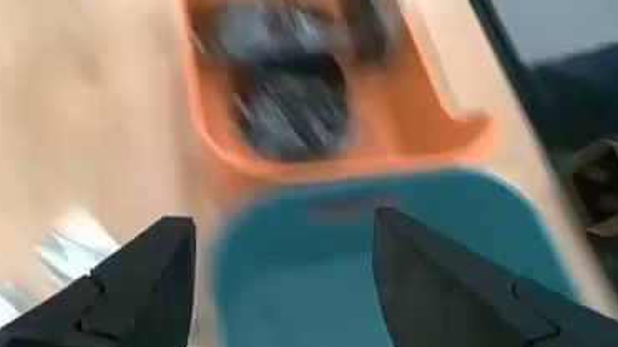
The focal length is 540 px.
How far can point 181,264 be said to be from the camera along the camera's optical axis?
3.41 inches

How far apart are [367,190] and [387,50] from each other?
0.130 meters

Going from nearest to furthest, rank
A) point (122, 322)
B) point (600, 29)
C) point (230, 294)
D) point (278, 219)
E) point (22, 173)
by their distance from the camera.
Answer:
point (122, 322) < point (278, 219) < point (230, 294) < point (22, 173) < point (600, 29)

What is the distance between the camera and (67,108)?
30.3 centimetres

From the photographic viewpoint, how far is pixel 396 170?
23.8cm

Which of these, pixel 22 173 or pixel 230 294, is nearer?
pixel 230 294

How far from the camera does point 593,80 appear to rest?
2.119ft

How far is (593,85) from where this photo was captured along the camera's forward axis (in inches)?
25.29

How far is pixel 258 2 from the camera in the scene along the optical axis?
1.121 feet

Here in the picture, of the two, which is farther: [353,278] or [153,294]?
[353,278]

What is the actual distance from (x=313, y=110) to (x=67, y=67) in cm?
15.6

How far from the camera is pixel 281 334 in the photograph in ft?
0.885

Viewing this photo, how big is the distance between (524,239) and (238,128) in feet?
0.528

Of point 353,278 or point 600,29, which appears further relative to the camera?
point 600,29

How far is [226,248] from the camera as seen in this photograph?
0.214 meters

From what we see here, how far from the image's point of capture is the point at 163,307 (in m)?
0.076

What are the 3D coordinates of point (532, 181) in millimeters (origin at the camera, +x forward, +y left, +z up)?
(347, -133, -4)

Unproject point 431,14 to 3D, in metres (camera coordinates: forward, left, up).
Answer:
(0.403, -0.088, 0.118)

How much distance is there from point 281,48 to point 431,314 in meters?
0.255

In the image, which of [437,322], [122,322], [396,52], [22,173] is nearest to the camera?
[122,322]

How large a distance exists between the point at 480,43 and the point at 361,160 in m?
0.143

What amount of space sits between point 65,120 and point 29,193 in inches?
1.96

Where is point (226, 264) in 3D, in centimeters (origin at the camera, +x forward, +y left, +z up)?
(22.5, 3.5, -3.8)
